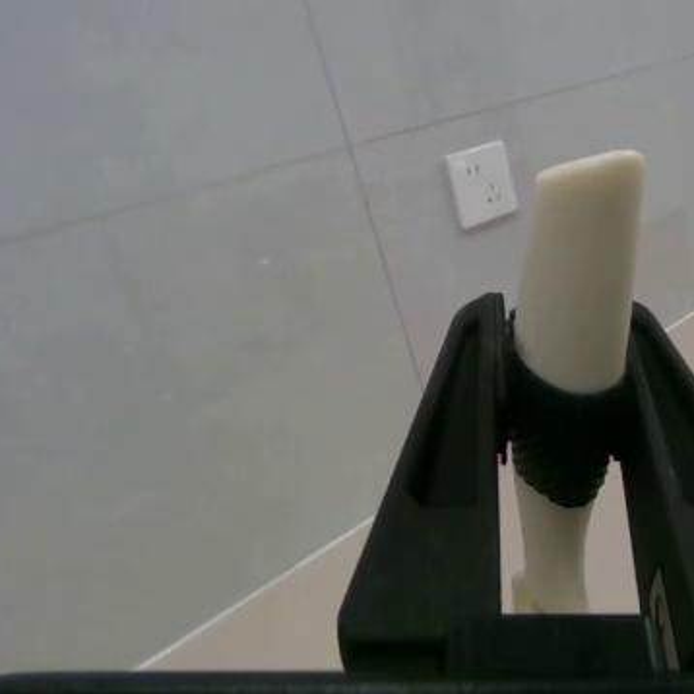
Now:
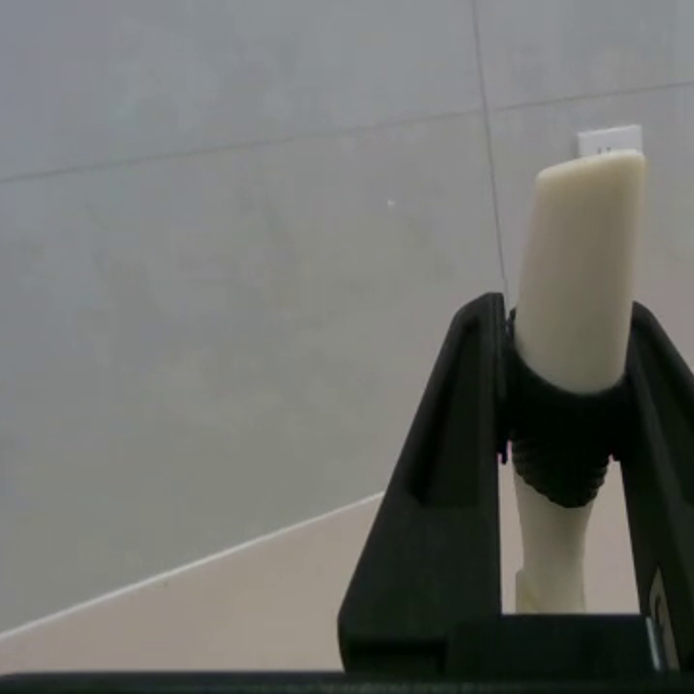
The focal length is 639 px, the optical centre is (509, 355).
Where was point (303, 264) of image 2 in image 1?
[184, 331]
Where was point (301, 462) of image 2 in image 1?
[220, 543]
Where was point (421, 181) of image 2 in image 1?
[296, 225]
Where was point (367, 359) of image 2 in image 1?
[272, 419]
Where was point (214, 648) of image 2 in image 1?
out of view
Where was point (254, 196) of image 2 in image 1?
[117, 268]
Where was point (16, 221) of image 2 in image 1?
out of view
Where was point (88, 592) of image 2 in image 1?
out of view
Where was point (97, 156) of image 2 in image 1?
out of view
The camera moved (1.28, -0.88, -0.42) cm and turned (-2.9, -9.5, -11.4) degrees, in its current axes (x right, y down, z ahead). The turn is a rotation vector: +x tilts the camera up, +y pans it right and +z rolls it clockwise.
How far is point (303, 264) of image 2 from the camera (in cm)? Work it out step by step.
Match in image 1: (184, 331)
Lens distortion: small
Corrected for the turn = (184, 331) rotated by (2.9, 9.5, 11.4) degrees = (319, 251)
Shift in x = 319 - 303 = 16 px
Pixels from centre = 319 - 509 = -190 px
Depth = (focal length * move right - pixels from centre * move ahead) / shift = (639 * 1.28 - (-190) * (-0.42)) / 16 = (817.92 - 79.8) / 16 = 738.12 / 16 = 46.1 cm
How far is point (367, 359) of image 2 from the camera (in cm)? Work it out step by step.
Match in image 1: (272, 419)
Lens distortion: small
Corrected for the turn = (272, 419) rotated by (2.9, 9.5, 11.4) degrees = (382, 349)
Shift in x = 382 - 367 = 15 px
Pixels from centre = 382 - 509 = -127 px
Depth = (focal length * move right - pixels from centre * move ahead) / shift = (639 * 1.28 - (-127) * (-0.42)) / 15 = (817.92 - 53.34) / 15 = 764.58 / 15 = 51.0 cm
